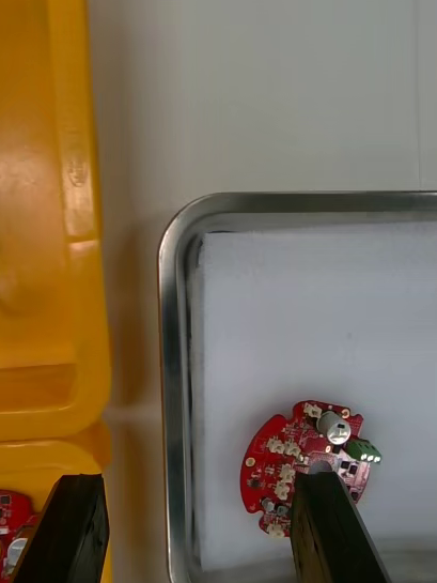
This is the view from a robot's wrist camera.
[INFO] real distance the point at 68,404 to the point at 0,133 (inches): 6.5
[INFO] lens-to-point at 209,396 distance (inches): 10.6
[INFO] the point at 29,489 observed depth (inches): 10.3
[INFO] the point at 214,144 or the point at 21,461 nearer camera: point at 21,461
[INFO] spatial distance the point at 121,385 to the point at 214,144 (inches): 6.4
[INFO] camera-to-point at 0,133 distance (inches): 9.6
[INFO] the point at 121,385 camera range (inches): 10.4
